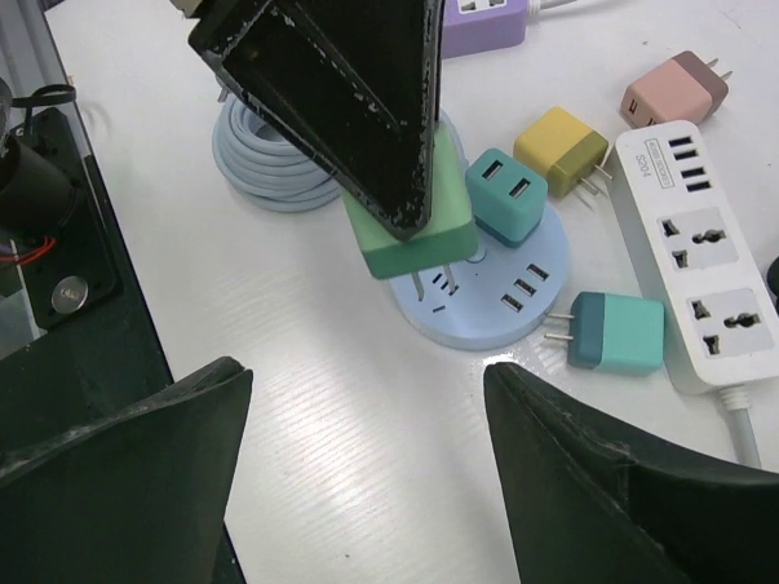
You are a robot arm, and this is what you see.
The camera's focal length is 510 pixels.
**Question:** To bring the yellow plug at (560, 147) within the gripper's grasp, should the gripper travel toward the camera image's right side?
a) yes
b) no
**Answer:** a

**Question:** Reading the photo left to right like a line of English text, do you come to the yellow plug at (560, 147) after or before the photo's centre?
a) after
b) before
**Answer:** a

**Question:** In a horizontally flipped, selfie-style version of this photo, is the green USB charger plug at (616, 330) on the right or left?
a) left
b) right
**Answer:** a

